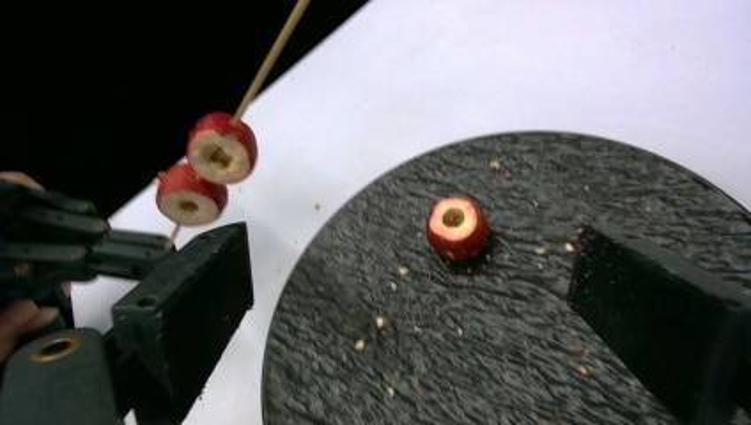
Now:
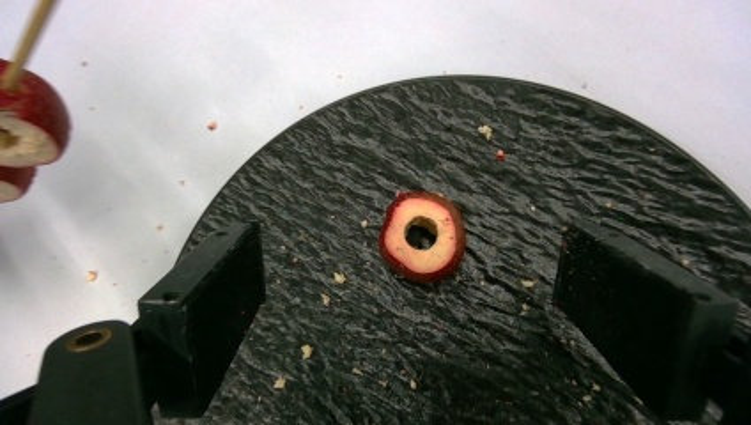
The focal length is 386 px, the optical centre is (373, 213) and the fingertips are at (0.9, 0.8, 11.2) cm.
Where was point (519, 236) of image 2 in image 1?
[532, 234]
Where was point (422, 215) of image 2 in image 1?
[453, 206]
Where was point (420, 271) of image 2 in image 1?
[452, 240]
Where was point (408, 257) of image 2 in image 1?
[444, 232]
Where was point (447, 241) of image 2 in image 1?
[470, 219]
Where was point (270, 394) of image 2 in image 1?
[353, 350]
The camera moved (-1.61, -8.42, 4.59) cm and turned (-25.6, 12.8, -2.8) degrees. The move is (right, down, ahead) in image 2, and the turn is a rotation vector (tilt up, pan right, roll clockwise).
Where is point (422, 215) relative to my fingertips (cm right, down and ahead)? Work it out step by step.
In image 1: (453, 206)
Lens distortion: small
With the camera's turn undone = (453, 206) rotated by (25.6, -12.8, 2.8) degrees = (373, 23)
Disparity in y = 23 - 215 = -192 px
Pixels from centre = 23 - 213 = -190 px
Depth = (focal length × move down - pixels from centre × move ahead) / disparity = (386 × (-8.42) - (-190) × 4.59) / (-192) = (-3250.12 - (-872.1)) / (-192) = -2378.02 / (-192) = 12.4 cm
Right of the camera = (x - centre x) × depth / focal length = (422 - 373) × 12.4 / 386 = 1.6 cm
Down from the camera = (y - centre y) × depth / focal length = (215 - 213) × 12.4 / 386 = 0.1 cm
From the fingertips = (right, down, depth) - fingertips = (1.6, 0.1, 12.4) - (0.9, 0.8, 11.2) = (0.7, -0.7, 1.2) cm
Is that point where the fingertips would close? maybe
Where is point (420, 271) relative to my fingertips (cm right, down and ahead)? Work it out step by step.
In image 1: (452, 240)
Lens distortion: small
With the camera's turn undone = (452, 240) rotated by (25.6, -12.8, 2.8) degrees = (369, 63)
Disparity in y = 63 - 271 = -208 px
Pixels from centre = 63 - 213 = -150 px
Depth = (focal length × move down - pixels from centre × move ahead) / disparity = (386 × (-8.42) - (-150) × 4.59) / (-208) = (-3250.12 - (-688.5)) / (-208) = -2561.62 / (-208) = 12.3 cm
Right of the camera = (x - centre x) × depth / focal length = (420 - 373) × 12.3 / 386 = 1.5 cm
Down from the camera = (y - centre y) × depth / focal length = (271 - 213) × 12.3 / 386 = 1.8 cm
From the fingertips = (right, down, depth) - fingertips = (1.5, 1.8, 12.3) - (0.9, 0.8, 11.2) = (0.6, 1.0, 1.1) cm
Is that point where the fingertips would close? maybe
